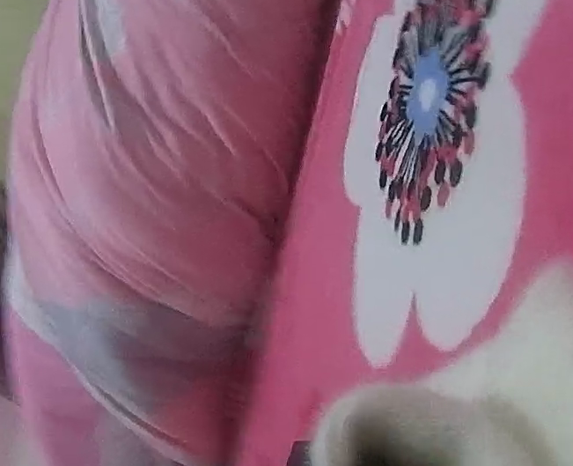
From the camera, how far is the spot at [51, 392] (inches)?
26.1 in
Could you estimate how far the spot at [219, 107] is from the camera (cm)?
48.9 cm
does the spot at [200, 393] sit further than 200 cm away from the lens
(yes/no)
no
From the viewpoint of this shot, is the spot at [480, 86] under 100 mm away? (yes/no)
no
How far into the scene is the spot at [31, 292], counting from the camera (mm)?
616 mm
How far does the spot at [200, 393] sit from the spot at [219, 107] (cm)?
29.7 cm
